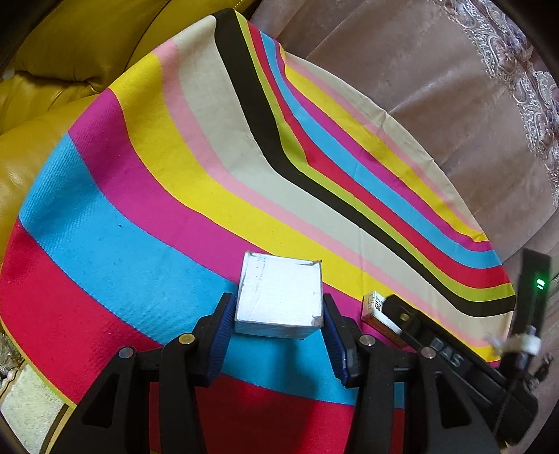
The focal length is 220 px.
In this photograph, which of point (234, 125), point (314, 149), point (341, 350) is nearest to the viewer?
point (341, 350)

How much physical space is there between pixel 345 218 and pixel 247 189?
0.480 ft

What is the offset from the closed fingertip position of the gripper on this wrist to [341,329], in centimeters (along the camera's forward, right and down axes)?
(-4.7, 2.8, 0.2)

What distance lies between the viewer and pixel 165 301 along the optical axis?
12.1 centimetres

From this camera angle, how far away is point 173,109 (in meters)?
0.150

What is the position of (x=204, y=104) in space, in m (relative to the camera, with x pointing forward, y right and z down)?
(0.173, -0.070, -0.136)

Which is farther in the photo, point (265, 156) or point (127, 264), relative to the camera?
point (265, 156)

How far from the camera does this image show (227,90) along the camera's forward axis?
187 mm

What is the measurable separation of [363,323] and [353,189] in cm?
25.9

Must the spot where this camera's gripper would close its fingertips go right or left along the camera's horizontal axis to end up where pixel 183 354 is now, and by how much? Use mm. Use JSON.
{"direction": "left", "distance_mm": 33}

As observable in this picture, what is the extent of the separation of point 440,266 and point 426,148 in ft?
1.012

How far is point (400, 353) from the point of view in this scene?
67mm

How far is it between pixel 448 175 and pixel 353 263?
0.514 meters

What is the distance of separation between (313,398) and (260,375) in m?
0.046

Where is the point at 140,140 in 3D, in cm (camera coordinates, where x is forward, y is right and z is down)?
(13.7, -11.0, -8.2)

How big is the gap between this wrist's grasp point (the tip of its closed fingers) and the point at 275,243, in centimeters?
7.5

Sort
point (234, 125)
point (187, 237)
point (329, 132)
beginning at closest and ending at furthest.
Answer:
point (187, 237), point (234, 125), point (329, 132)

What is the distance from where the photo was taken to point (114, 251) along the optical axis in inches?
4.66

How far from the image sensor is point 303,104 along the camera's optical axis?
14.77 inches

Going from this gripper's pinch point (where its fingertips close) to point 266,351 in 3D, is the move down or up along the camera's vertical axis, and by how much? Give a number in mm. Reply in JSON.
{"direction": "down", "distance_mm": 40}

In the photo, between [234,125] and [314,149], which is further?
[314,149]

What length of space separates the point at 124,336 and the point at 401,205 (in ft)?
1.757

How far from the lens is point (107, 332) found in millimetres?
90

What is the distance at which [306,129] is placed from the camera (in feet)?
1.190

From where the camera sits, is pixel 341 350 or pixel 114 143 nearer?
pixel 341 350

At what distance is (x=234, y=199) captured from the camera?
0.663 feet

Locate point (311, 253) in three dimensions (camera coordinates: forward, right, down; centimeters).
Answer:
(21.3, 3.6, 1.2)
